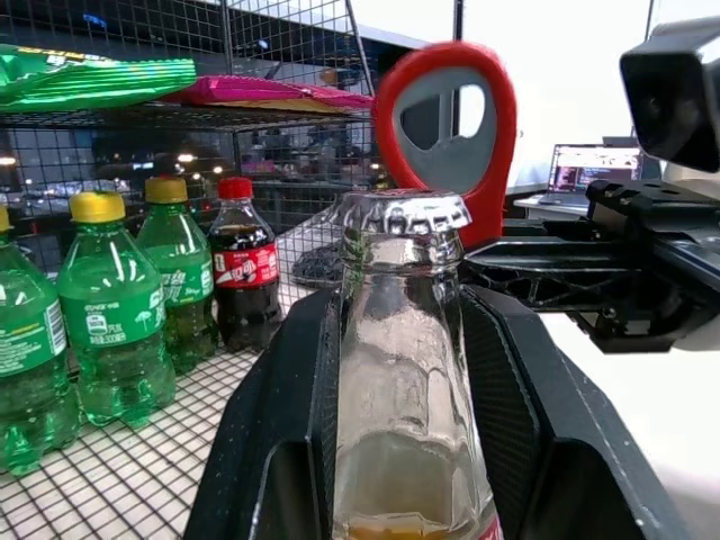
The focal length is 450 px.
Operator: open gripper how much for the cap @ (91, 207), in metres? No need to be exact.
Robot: about 0.02 meters
